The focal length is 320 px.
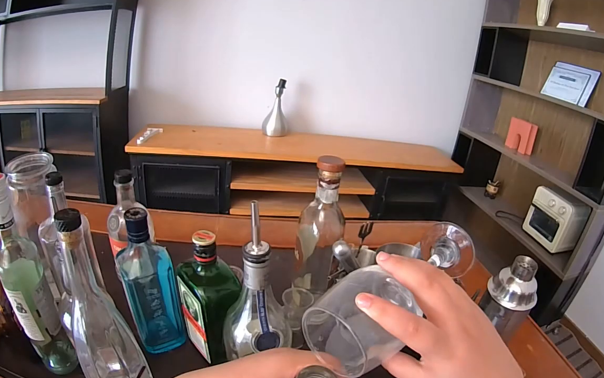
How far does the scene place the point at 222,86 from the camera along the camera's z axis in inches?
67.55

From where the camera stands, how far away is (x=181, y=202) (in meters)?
1.538

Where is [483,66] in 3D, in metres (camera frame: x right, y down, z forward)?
(1.183, -0.814, 1.783)

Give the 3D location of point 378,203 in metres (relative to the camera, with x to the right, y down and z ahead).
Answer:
(0.425, 0.083, 1.759)

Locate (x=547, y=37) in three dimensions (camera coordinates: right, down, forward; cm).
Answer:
(146.5, -92.1, 137.7)

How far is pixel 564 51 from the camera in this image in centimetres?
131.1

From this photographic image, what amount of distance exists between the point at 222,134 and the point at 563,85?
1.969 metres

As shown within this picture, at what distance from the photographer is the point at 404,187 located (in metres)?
1.717

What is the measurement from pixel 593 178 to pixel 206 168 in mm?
2207

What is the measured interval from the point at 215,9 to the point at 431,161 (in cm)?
152.3

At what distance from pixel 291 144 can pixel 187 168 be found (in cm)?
58.5

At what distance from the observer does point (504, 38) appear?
1.636m

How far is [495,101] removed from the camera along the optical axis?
6.492 feet

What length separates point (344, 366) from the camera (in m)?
0.228

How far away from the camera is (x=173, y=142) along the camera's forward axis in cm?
143.5

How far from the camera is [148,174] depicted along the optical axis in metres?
1.429
